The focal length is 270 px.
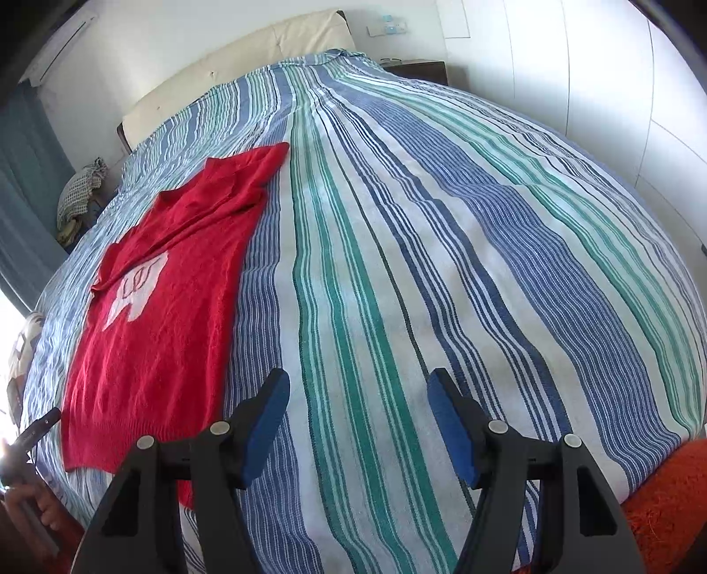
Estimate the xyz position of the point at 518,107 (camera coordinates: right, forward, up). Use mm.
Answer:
(784, 885, 959)

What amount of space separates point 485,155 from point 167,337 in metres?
0.334

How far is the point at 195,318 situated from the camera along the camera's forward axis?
183mm

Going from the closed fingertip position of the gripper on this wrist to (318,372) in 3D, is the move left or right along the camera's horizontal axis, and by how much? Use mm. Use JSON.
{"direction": "left", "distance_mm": 22}

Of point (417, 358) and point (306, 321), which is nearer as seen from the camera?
point (417, 358)

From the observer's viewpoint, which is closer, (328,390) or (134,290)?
(328,390)

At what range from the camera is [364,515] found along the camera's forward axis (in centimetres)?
9.5

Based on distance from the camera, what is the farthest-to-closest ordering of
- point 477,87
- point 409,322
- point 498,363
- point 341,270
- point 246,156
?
point 477,87 → point 246,156 → point 341,270 → point 409,322 → point 498,363

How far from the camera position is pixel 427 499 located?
9.3cm

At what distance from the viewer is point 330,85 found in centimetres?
77.9

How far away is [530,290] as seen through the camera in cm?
13.8

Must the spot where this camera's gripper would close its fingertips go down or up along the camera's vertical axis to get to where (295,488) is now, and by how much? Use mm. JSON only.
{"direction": "down", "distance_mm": 53}

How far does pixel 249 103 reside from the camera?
935mm

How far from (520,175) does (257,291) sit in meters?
0.247

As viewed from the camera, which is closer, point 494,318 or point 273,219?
point 494,318

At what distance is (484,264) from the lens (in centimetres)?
15.7

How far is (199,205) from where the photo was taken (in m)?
0.306

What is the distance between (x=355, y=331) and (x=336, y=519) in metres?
0.101

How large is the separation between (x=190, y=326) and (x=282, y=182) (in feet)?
0.673

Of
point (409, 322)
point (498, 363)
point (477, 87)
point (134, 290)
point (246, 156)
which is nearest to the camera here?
point (498, 363)

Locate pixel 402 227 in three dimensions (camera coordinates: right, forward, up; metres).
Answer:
(0.033, 0.194, 0.056)

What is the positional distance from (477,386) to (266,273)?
0.166m

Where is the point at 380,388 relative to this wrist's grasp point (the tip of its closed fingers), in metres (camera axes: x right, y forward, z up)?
(0.010, 0.000, -0.005)

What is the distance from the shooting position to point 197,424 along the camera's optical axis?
0.447 ft

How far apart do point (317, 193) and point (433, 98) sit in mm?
299

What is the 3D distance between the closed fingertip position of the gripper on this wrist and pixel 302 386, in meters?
0.033

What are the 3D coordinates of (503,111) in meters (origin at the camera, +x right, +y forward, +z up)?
(0.217, 0.283, 0.285)
